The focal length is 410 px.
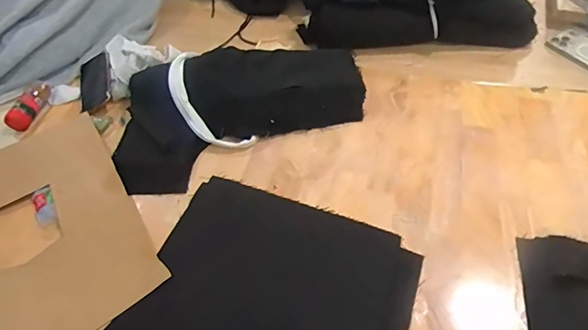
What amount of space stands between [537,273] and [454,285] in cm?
10.8

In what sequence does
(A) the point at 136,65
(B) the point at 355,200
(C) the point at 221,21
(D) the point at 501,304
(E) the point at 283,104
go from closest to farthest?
(D) the point at 501,304 → (B) the point at 355,200 → (E) the point at 283,104 → (A) the point at 136,65 → (C) the point at 221,21

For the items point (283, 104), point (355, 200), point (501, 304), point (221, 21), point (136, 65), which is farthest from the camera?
point (221, 21)

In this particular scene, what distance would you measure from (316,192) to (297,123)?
5.69 inches

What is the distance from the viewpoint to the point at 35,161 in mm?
705

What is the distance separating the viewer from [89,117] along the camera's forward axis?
2.548 ft

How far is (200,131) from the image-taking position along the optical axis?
71.3 centimetres

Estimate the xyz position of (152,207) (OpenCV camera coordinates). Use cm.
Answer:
(-22.5, 6.8, 65.4)

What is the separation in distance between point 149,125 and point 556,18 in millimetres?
860

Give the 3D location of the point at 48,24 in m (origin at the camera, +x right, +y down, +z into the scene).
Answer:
(-0.527, -0.303, 0.880)

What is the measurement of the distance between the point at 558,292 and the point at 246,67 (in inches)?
23.13

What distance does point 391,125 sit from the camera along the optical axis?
0.74m

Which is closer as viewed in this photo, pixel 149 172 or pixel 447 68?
pixel 149 172

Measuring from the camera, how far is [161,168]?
2.258ft

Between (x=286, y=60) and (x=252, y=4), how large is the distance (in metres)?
0.29

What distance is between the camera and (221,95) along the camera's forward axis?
2.396ft

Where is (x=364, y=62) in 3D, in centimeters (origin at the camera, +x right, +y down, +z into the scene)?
(14.1, -20.6, 82.3)

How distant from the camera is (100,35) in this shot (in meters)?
0.94

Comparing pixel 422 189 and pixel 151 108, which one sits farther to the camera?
pixel 151 108

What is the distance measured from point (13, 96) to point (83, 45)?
0.605 ft

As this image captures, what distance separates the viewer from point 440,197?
2.078ft

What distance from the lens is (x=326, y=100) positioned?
733mm

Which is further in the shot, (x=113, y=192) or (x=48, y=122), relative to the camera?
(x=48, y=122)
